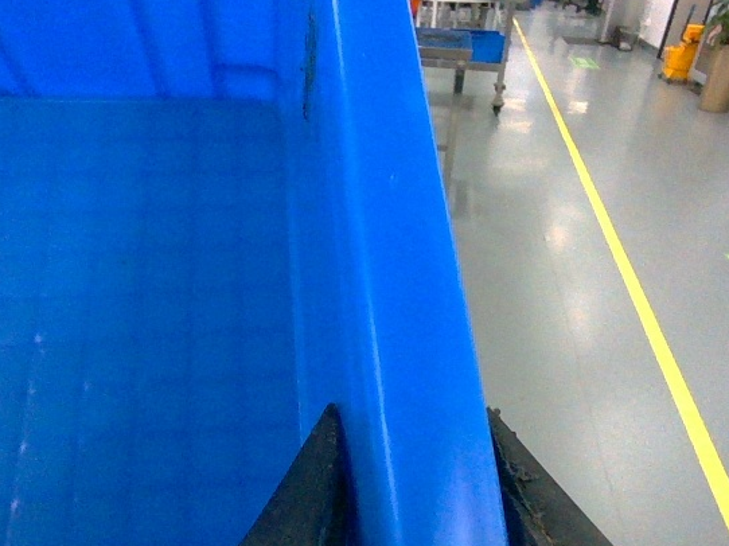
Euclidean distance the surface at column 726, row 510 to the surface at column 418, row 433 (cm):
153
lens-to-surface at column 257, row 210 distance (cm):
25
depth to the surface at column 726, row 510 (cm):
124
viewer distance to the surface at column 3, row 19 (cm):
23
